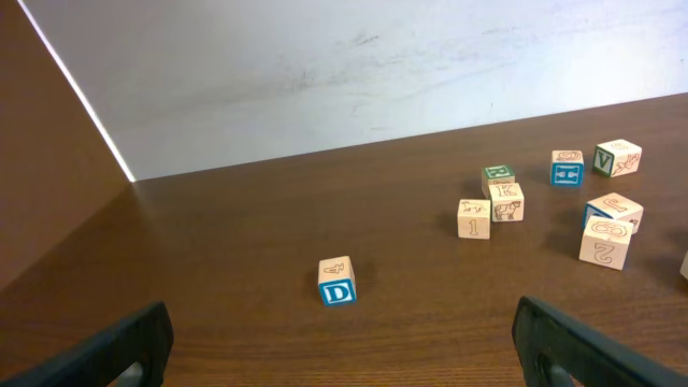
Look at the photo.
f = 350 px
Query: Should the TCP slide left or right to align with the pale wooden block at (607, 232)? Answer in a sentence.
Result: To line up with the pale wooden block at (607, 232), the gripper must shift right.
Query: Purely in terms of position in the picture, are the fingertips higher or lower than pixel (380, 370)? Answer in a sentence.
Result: In the picture, the fingertips appear higher than pixel (380, 370).
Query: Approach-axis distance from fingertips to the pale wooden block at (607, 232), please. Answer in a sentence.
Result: Counting only the direction the gripper points, the pale wooden block at (607, 232) is ahead of the jaw tips by 170 millimeters.
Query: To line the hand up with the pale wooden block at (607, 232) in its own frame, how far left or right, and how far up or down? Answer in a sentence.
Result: To line the gripper up with the pale wooden block at (607, 232) in its own frame, it should move 215 millimeters right and 80 millimeters down.
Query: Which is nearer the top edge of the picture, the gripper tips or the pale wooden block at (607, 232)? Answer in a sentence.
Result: The pale wooden block at (607, 232) is nearer the top of the picture than the gripper tips.
